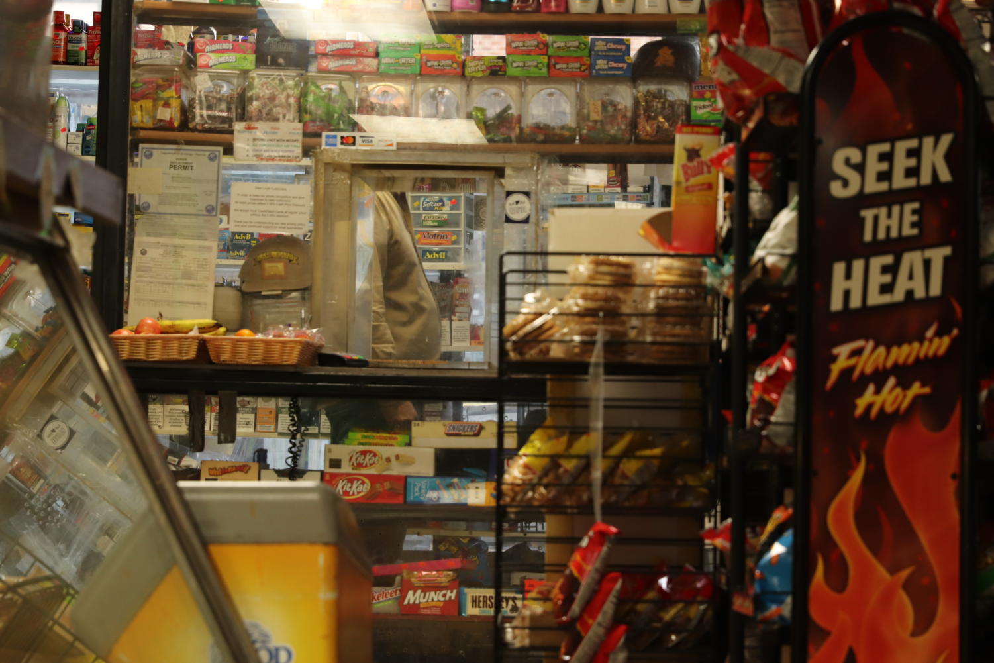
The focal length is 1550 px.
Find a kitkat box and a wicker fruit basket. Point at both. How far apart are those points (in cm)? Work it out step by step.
Kitkat box: at (367, 487), depth: about 375.2 cm
Wicker fruit basket: at (261, 351), depth: about 356.3 cm
Offset across the image: about 40.2 cm
Depth offset = 375.2 - 356.3 = 18.9 cm
Distance = sqrt(offset across the image^2 + depth offset^2) = sqrt(40.2^2 + 18.9^2) = 44.4 cm
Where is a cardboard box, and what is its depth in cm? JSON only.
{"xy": [379, 460], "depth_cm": 375.9}
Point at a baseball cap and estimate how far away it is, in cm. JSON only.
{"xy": [277, 265], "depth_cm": 422.6}
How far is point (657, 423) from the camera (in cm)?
282.7
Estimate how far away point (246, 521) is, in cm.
216.3
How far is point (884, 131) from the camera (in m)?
2.331
